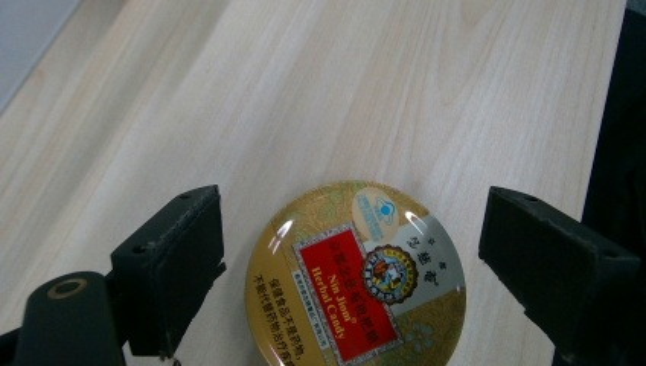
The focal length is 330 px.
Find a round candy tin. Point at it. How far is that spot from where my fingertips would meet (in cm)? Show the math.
Where the fingertips would meet: pixel (351, 205), depth ≈ 11.4 cm
Round candy tin: pixel (358, 278), depth ≈ 10.5 cm
Ahead = object depth - fingertip depth = 10.5 - 11.4 = -0.9 cm
Right of the fingertips ≈ 0.2 cm
Down from the fingertips ≈ 2.3 cm
Straight-line distance = √(ahead² + right² + down²) = √((-0.9)² + 0.2² + 2.3²) = 2.5 cm
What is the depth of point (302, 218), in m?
0.108
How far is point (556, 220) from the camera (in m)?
0.072
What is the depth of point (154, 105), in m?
0.141
